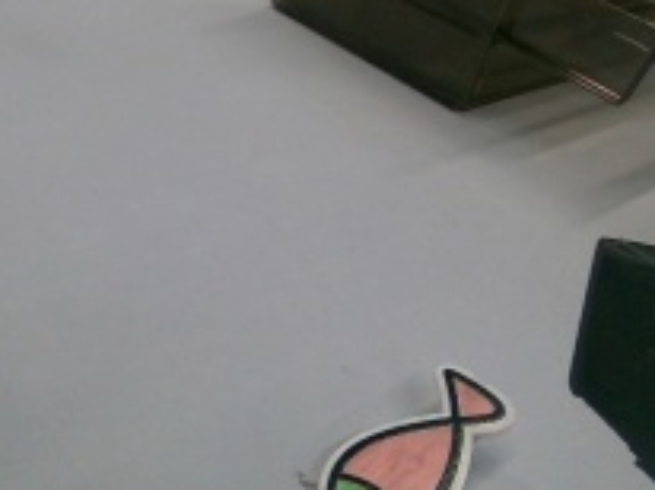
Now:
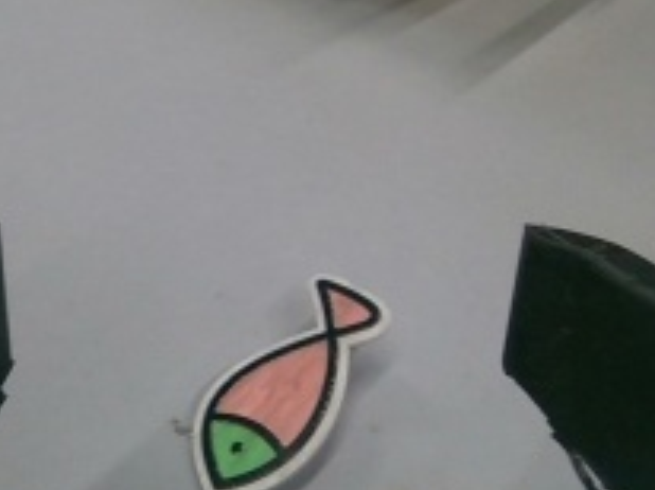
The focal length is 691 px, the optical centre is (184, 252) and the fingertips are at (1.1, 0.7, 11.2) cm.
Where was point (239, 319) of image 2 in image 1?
[364, 393]
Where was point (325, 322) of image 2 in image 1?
[451, 409]
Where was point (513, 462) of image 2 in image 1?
out of view
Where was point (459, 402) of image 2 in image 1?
out of view
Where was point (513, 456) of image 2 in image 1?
out of view
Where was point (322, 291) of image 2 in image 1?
[449, 379]
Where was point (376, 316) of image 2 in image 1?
[501, 411]
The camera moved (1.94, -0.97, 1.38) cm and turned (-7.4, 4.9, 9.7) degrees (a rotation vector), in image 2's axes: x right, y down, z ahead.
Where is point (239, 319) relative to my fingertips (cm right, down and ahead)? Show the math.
Match in image 1: (364, 393)
Lens distortion: small
With the camera's turn undone = (364, 393) rotated by (7.4, -4.9, -9.7) degrees = (313, 274)
Parallax in x = 313 - 239 = 74 px
Pixels from centre = 313 - 184 = 129 px
Depth = (focal length * move right - pixels from centre * move ahead) / parallax = (691 * 1.94 - 129 * 1.38) / 74 = (1340.54 - 178.02) / 74 = 1162.52 / 74 = 15.7 cm
Right of the camera = (x - centre x) * depth / focal length = (239 - 184) * 15.7 / 691 = 1.2 cm
Down from the camera = (y - centre y) * depth / focal length = (319 - 252) * 15.7 / 691 = 1.5 cm
Offset = (right, down, depth) - fingertips = (1.2, 1.5, 15.7) - (1.1, 0.7, 11.2) = (0.1, 0.8, 4.5) cm
Between the fingers? no
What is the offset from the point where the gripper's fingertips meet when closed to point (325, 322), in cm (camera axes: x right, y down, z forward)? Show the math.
Match in image 1: (451, 409)
Lens distortion: small
With the camera's turn undone = (451, 409) rotated by (7.4, -4.9, -9.7) degrees = (396, 275)
Parallax in x = 396 - 325 = 71 px
Pixels from centre = 396 - 184 = 212 px
Depth = (focal length * move right - pixels from centre * move ahead) / parallax = (691 * 1.94 - 212 * 1.38) / 71 = (1340.54 - 292.56) / 71 = 1047.98 / 71 = 14.8 cm
Right of the camera = (x - centre x) * depth / focal length = (325 - 184) * 14.8 / 691 = 3.0 cm
Down from the camera = (y - centre y) * depth / focal length = (322 - 252) * 14.8 / 691 = 1.5 cm
Offset = (right, down, depth) - fingertips = (3.0, 1.5, 14.8) - (1.1, 0.7, 11.2) = (1.9, 0.8, 3.6) cm
Between the fingers? no
